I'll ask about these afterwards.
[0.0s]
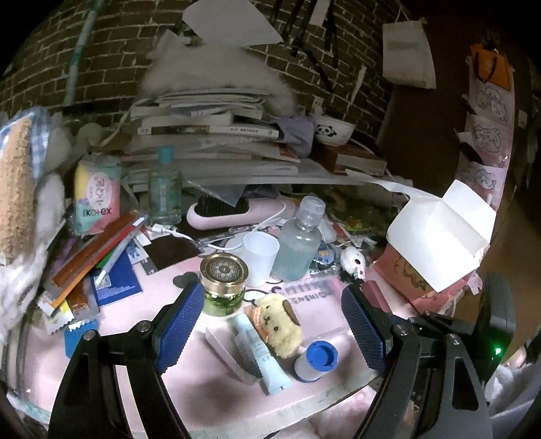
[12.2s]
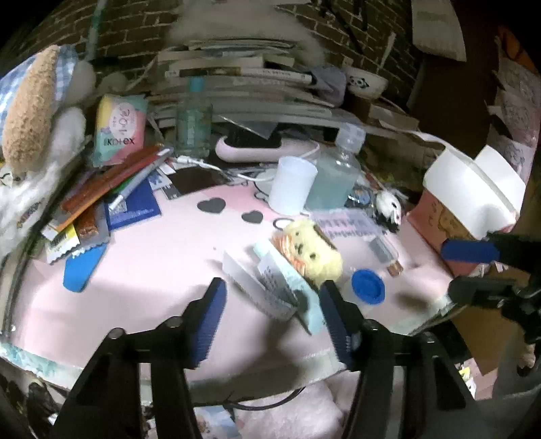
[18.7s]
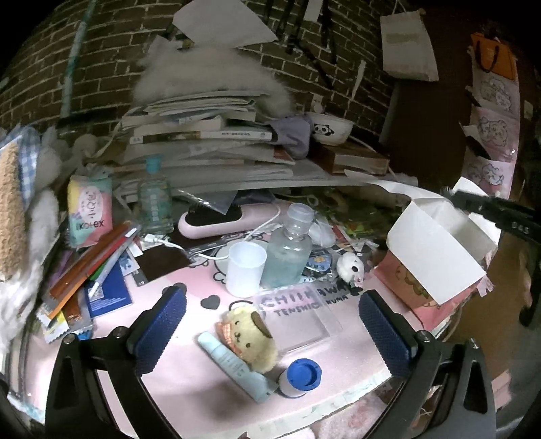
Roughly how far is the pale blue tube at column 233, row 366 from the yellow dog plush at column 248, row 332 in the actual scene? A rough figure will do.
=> 3 cm.
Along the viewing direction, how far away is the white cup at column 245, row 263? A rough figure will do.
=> 20 cm.
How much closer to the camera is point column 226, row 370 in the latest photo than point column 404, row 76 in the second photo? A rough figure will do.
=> 39 cm.
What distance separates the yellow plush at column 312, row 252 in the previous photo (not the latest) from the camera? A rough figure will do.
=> 15 cm.
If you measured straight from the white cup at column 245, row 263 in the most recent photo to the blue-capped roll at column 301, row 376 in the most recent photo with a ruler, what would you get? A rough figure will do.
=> 12 cm.
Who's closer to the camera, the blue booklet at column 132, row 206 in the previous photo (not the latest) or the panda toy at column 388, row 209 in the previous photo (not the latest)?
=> The blue booklet.
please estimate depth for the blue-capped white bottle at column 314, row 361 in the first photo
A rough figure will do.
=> 14 cm.
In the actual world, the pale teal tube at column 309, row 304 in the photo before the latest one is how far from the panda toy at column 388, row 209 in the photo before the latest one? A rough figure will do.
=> 18 cm.
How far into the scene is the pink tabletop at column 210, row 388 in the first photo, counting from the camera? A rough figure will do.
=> 12 cm.
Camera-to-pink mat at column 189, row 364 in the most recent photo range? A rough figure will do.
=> 14 cm.
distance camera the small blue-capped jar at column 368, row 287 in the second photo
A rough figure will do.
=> 13 cm.
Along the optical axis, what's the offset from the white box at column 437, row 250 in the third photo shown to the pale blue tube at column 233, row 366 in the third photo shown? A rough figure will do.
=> -4 cm.
